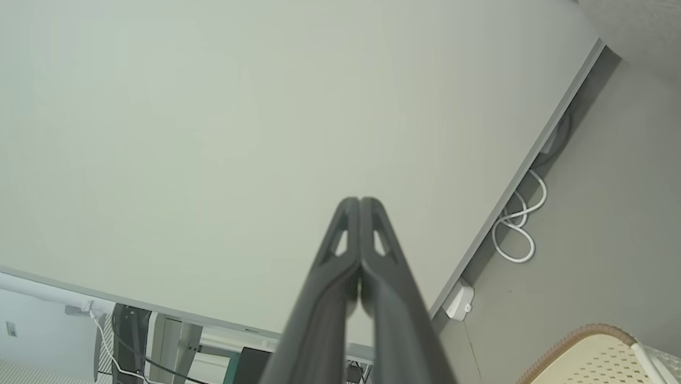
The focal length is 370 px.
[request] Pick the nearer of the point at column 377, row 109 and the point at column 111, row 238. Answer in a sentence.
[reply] The point at column 377, row 109 sits closer.
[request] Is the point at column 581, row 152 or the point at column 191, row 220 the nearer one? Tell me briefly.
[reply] Looks like the point at column 581, row 152.
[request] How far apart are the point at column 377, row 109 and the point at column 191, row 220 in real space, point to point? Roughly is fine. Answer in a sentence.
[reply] I get 47 cm.
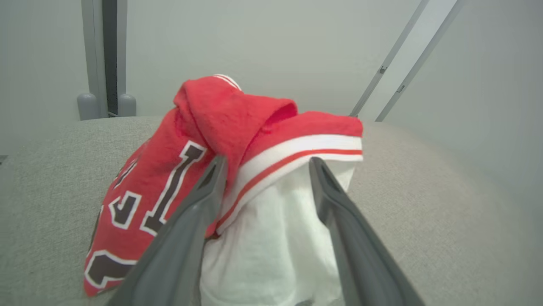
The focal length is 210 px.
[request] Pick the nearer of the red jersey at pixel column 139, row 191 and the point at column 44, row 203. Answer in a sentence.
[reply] The red jersey at pixel column 139, row 191 sits closer.
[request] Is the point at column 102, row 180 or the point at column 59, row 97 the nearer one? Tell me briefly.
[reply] Looks like the point at column 102, row 180.
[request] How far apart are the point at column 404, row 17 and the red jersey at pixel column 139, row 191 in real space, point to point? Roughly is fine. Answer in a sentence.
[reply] I get 116 cm.
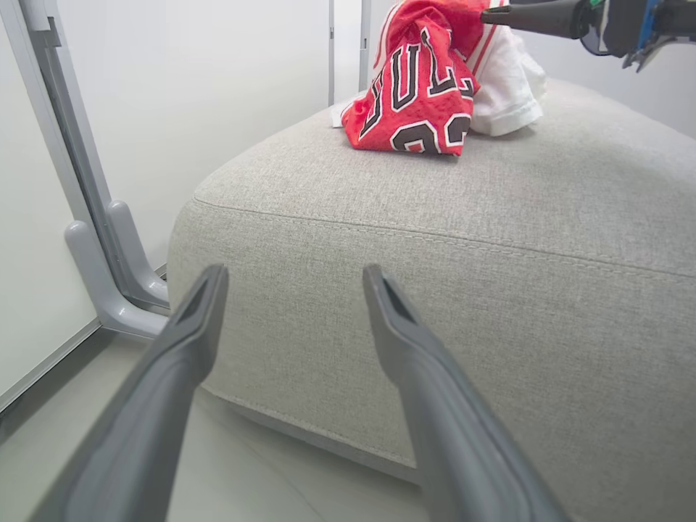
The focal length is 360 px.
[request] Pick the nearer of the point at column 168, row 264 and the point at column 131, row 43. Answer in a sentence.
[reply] The point at column 168, row 264 sits closer.
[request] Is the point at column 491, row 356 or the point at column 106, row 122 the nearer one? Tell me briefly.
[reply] Looks like the point at column 491, row 356.
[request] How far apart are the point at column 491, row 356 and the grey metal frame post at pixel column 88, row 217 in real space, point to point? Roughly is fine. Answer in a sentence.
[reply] I get 56 cm.
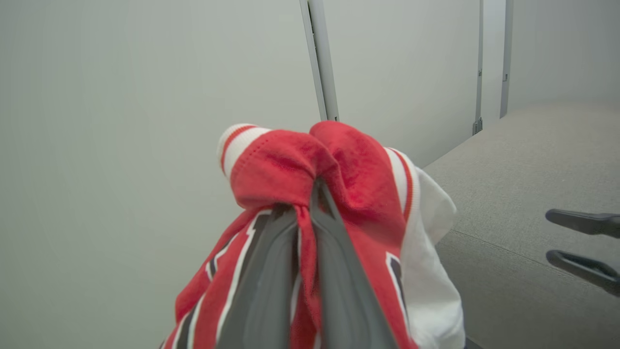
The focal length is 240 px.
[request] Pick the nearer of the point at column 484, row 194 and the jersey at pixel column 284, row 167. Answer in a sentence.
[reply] The jersey at pixel column 284, row 167 sits closer.
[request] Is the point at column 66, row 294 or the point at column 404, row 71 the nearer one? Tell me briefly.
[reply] Looks like the point at column 66, row 294.
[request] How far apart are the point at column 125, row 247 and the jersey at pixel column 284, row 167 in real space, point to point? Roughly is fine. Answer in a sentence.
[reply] I get 59 cm.
